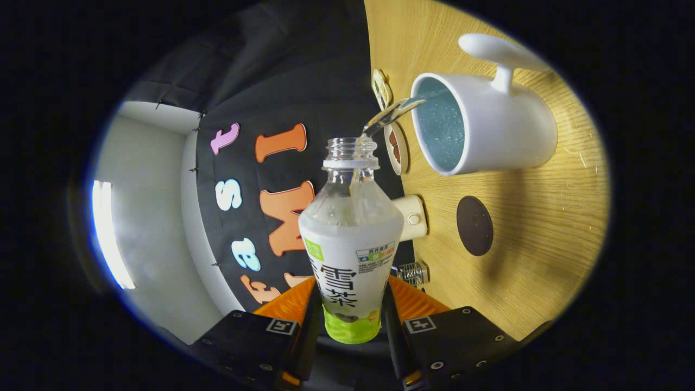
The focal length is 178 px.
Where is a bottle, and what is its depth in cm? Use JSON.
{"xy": [350, 256], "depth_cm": 8.0}
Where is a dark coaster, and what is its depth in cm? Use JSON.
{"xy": [475, 225], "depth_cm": 19.3}
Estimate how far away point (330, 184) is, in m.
0.09
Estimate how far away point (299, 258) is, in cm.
76.4
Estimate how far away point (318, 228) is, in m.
0.08
